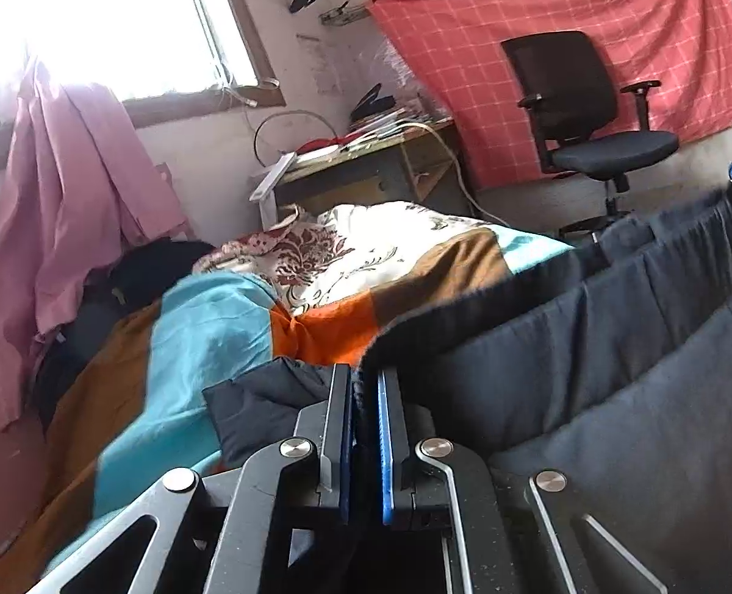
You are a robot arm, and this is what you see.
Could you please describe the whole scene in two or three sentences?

This is a bright room with a window, a bed covered in colourful and floral bedding, and a pink cloth hanging on the left. A cluttered desk stands in the back corner, and a black office chair sits in front of a red checked cloth on the wall. In the foreground, a two-jawed gripper is at work over the bed.

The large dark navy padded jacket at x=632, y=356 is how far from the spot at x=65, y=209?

61.9 cm

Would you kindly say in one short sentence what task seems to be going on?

The gripper seems to be handling a dark garment or cloth, perhaps to fold or move it.

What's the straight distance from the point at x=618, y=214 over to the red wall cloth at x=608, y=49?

76.5 cm

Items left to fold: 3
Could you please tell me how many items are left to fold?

There are 3 items left to fold.

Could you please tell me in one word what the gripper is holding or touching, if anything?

Fabric

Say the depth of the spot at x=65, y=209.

38.4 cm

